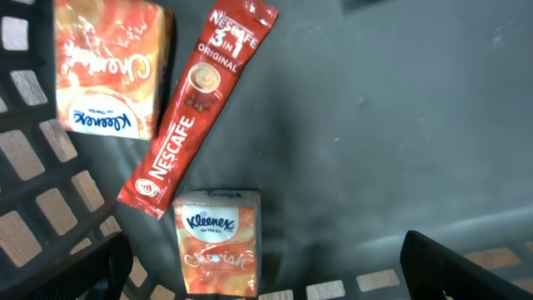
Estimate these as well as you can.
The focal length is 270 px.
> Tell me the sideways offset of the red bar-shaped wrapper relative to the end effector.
Measured left/right from the fingertips, the red bar-shaped wrapper sits 13 mm to the left.
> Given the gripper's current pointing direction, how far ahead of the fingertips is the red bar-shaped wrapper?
Measured along the approach axis, the fingertips are short of the red bar-shaped wrapper by 95 mm.
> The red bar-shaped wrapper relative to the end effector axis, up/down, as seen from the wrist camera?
In the wrist camera image, the vertical offset of the red bar-shaped wrapper from the gripper's pointing line is 72 mm up.
